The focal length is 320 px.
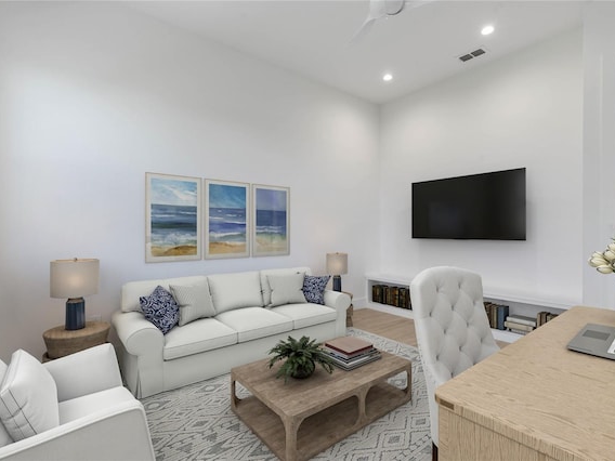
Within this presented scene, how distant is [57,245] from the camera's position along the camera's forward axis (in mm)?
2841

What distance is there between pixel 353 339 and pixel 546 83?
372 centimetres

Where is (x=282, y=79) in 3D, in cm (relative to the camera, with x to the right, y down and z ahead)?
(-35, -205, 440)

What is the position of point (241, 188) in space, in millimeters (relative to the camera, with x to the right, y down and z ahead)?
(-814, -516, 4003)

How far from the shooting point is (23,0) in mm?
2701

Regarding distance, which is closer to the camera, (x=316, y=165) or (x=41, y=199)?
(x=41, y=199)

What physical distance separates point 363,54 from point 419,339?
12.3 ft

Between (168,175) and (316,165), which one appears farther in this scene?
(316,165)

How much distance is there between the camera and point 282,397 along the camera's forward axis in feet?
6.19

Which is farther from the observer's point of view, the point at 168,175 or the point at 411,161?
the point at 411,161

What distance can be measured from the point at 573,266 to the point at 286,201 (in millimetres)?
3397

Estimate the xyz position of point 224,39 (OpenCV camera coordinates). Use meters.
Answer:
(-0.97, -2.23, 3.77)

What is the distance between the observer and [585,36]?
3.06 m

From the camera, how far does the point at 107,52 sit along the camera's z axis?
122 inches

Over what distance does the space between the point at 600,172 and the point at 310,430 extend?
326cm

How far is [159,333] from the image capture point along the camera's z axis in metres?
2.52

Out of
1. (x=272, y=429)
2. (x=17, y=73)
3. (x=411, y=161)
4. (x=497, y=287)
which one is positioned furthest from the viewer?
(x=411, y=161)

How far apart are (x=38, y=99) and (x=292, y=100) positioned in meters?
2.85

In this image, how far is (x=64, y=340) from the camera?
2352 mm

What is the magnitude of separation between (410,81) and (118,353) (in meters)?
4.99

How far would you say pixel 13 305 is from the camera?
2.66 meters

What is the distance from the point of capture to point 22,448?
1.07m

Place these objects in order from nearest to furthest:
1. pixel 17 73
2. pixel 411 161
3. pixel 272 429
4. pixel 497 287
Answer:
pixel 272 429
pixel 17 73
pixel 497 287
pixel 411 161
